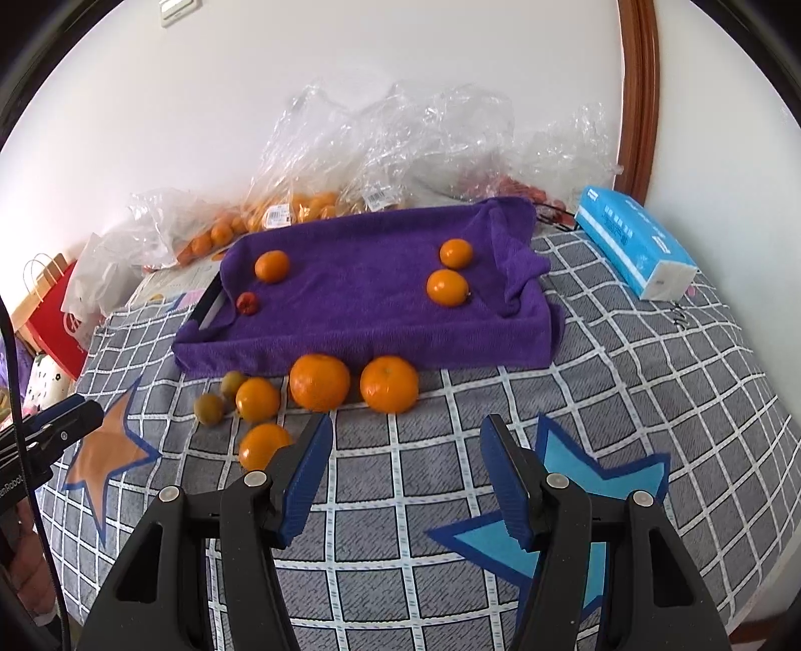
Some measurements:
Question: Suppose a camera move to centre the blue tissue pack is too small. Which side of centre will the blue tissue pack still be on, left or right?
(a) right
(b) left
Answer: (a)

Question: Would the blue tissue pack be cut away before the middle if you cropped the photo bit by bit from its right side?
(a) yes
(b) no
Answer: (a)

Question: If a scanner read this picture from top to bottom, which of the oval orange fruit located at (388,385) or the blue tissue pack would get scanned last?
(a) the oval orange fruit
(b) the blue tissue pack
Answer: (a)

